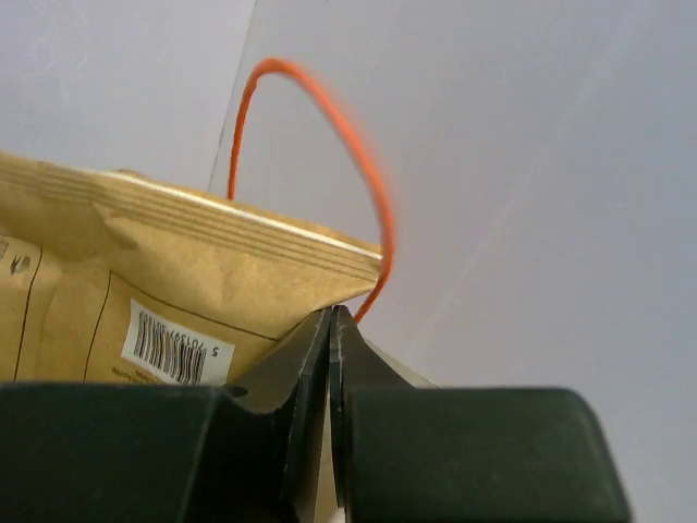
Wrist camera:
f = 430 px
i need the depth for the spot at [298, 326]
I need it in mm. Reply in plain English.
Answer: Around 120 millimeters.
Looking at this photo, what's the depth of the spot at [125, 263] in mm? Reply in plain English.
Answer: 134 millimeters or so.
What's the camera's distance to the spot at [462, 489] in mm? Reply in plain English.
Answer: Roughly 29 millimeters from the viewpoint.
